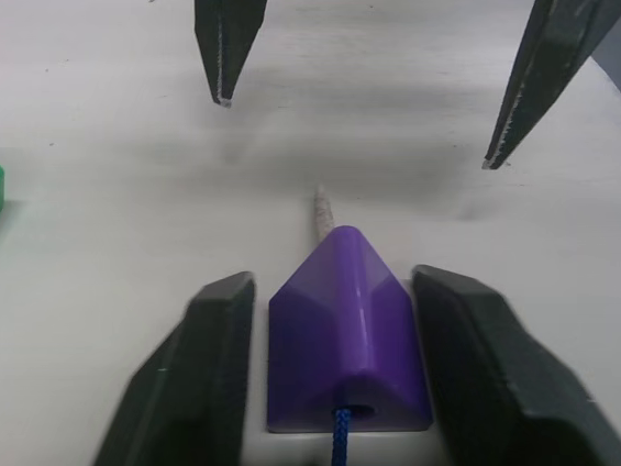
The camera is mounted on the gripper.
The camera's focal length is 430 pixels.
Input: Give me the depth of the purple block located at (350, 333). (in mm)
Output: I'd estimate 72 millimetres.
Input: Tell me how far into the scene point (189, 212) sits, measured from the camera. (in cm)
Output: I'd say 12.2 centimetres.
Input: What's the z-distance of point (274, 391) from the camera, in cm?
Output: Point (274, 391) sits about 8.3 centimetres away.
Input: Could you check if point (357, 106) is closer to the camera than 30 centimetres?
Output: Yep
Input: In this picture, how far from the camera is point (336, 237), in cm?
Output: That's 8.6 centimetres.
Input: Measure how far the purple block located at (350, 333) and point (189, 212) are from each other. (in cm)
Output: Close to 6.9 centimetres.
